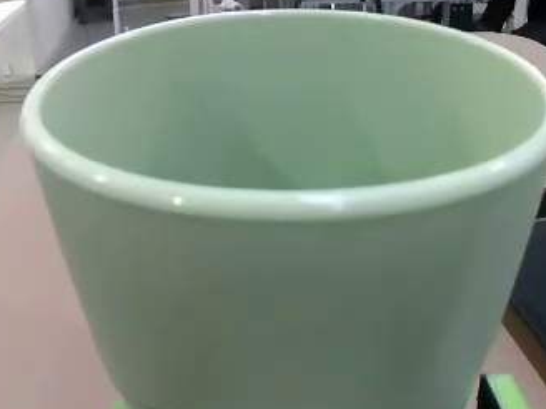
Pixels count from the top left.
**Question:** Determine whether the surface at (523, 82) or the surface at (403, 80) is closer to the camera. Answer in JSON.
**Answer:** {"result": "surface at (523, 82)"}

**Question:** Camera-wise, the surface at (55, 389) or the surface at (287, 313), which is closer? Answer in JSON.
**Answer:** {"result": "surface at (287, 313)"}

**Question:** what is distance of the surface at (39, 220) to the camera
(Unit: centimeters) Answer in JSON.
**Answer:** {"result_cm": 35.9}

